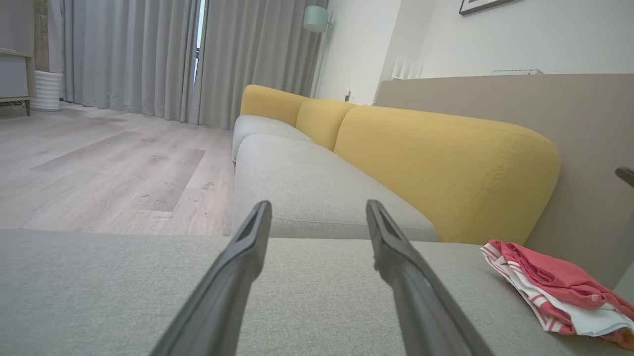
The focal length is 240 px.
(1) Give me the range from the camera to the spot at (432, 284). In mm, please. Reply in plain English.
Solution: The spot at (432, 284) sits 66 millimetres from the camera.
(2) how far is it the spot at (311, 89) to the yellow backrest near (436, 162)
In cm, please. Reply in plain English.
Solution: Measured in 3D, the distance from the spot at (311, 89) to the yellow backrest near (436, 162) is 308.3 centimetres.
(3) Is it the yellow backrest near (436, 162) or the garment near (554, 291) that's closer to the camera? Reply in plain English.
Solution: Of the yellow backrest near (436, 162) and the garment near (554, 291), nearest the camera position is the garment.
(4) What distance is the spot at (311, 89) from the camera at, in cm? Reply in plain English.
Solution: The spot at (311, 89) appears at a camera distance of 353.5 centimetres.
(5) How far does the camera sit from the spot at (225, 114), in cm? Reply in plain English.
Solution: Seen from the camera, the spot at (225, 114) lies at a depth of 332.2 centimetres.
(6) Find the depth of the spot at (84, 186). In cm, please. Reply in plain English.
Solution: Measured from the camera, the spot at (84, 186) is 109.1 centimetres away.
